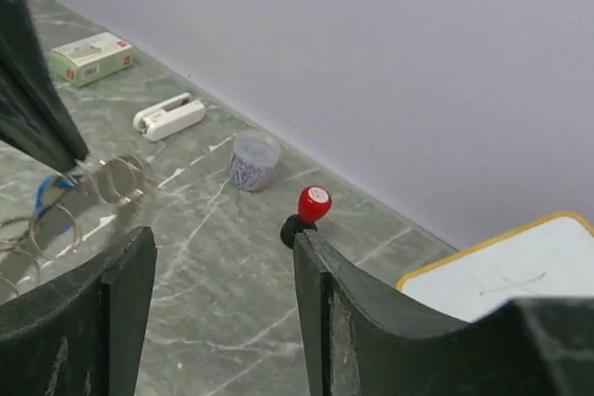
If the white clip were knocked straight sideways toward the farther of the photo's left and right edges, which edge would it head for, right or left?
right
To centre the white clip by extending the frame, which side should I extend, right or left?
left
